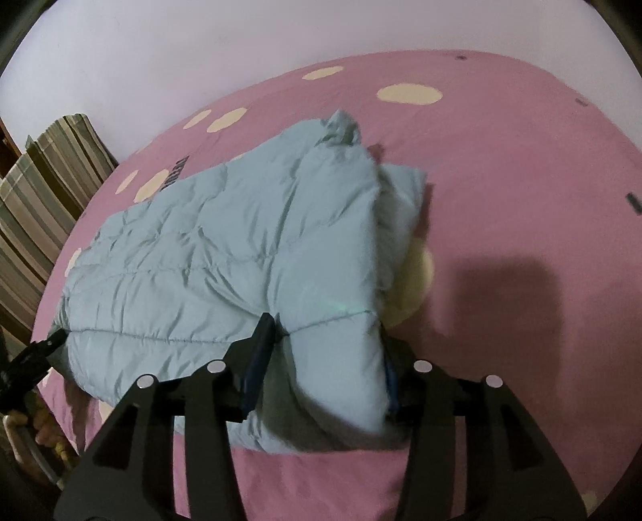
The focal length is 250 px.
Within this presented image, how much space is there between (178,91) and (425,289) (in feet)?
3.241

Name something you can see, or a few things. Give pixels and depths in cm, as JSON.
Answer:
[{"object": "pale blue quilted jacket", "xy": [209, 249], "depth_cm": 18.1}]

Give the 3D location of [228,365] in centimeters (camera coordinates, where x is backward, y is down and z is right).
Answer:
(-7.8, 3.6, -3.2)

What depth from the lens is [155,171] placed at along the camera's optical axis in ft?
1.545

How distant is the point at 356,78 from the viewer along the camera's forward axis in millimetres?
411

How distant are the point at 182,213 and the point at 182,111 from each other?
2.632 feet

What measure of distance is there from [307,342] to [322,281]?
0.029m

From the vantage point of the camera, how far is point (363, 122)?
0.292 meters

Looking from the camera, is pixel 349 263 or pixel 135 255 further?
pixel 135 255

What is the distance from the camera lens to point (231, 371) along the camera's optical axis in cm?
7.5

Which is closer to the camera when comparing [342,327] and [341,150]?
[342,327]

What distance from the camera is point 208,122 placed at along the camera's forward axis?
0.528 meters

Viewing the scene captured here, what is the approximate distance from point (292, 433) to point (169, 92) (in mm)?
1035

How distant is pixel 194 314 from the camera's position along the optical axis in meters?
0.153

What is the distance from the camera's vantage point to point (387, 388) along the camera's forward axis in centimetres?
8.0

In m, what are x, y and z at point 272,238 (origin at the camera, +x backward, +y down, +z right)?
(-0.156, -0.015, -0.030)

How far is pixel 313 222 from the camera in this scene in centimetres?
14.3

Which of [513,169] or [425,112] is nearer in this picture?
[513,169]
